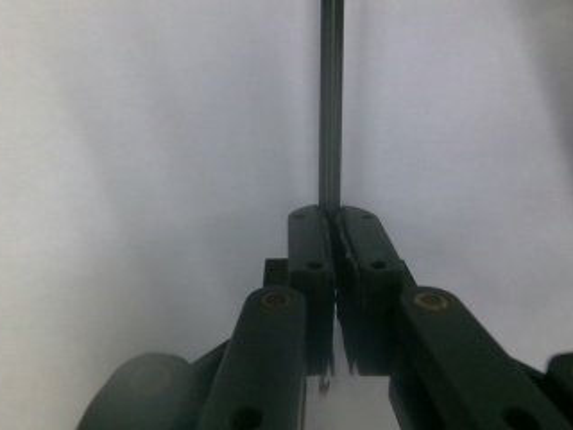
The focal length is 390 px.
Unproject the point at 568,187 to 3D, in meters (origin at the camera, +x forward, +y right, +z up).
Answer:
(0.108, 0.080, 0.008)

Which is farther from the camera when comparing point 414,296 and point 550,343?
point 550,343

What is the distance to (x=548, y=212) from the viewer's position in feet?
0.358

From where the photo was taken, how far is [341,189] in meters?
0.111

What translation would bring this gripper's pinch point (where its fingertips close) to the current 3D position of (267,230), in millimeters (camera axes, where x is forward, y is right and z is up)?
(3, -17, 4)

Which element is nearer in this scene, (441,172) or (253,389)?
(253,389)

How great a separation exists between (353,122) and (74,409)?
0.126 meters

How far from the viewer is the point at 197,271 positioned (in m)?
0.118

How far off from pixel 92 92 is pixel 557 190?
0.138 meters

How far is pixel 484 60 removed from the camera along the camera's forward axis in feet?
0.350

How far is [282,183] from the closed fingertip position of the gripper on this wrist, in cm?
2.2

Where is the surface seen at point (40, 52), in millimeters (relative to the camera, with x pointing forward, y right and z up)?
(115, -73, 48)

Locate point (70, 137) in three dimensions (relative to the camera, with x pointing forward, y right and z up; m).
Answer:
(0.117, -0.064, 0.023)

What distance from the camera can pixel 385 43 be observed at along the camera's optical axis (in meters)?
0.108

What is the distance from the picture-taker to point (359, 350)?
0.077 metres

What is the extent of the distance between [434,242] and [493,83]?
4.8 centimetres

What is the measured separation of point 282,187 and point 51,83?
75mm

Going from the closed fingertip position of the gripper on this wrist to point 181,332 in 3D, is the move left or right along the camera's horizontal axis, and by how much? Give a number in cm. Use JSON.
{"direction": "left", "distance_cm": 4.3}

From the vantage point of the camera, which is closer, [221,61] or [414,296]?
[414,296]

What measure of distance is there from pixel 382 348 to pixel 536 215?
6.8cm

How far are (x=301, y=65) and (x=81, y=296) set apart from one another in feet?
0.318

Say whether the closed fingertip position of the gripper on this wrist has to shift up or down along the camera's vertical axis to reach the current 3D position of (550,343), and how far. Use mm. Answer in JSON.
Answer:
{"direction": "down", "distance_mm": 30}

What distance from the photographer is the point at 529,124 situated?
0.352 ft

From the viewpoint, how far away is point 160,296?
0.120 m

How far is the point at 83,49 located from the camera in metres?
0.114
